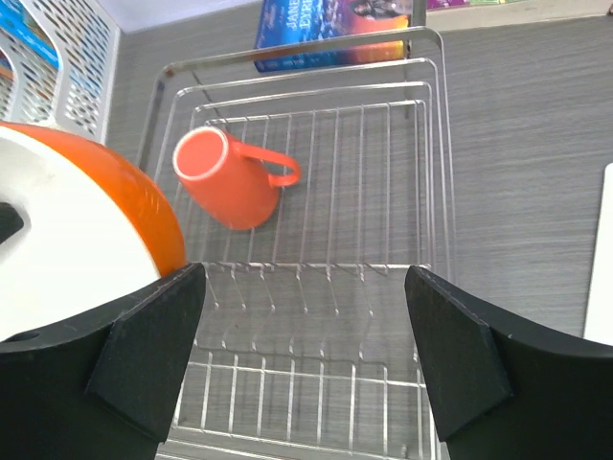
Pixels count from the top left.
the mug near (228, 183) depth value (metres)	0.35
more distant of the surface at (0, 148) / the surface at (240, 293)	surface at (240, 293)
sensor-to-surface at (272, 215) distance (metres)	0.45
